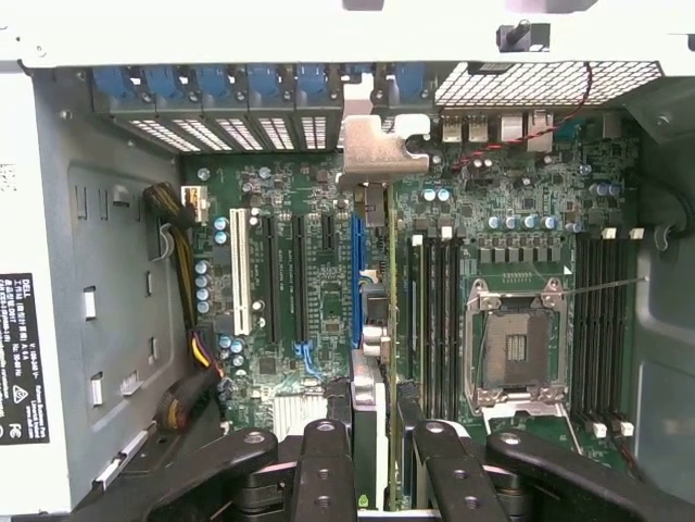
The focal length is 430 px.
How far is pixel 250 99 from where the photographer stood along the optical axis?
186 mm

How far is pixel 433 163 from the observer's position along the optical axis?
0.977ft

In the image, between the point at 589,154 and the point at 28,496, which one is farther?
the point at 589,154

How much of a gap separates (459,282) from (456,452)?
220mm

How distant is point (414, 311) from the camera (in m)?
0.306

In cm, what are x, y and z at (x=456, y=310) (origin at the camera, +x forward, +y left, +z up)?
(30.7, -7.9, -3.2)

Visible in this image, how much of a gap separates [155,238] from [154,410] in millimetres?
99

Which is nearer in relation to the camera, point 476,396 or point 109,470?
point 109,470

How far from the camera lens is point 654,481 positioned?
0.998 feet

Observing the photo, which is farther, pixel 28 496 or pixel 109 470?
pixel 109 470

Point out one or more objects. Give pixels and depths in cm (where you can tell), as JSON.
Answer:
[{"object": "gpu", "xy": [374, 325]}, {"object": "motherboard", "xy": [316, 272], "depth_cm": 30.3}]

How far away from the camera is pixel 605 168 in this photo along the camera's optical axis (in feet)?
1.007

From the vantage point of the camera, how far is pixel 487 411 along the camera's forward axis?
307mm

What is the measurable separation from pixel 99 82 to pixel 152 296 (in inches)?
4.74

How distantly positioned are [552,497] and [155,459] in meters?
0.183

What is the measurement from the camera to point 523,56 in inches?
5.98

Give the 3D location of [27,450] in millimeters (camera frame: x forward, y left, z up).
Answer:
(159, 120, -69)

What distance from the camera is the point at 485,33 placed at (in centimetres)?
14.9
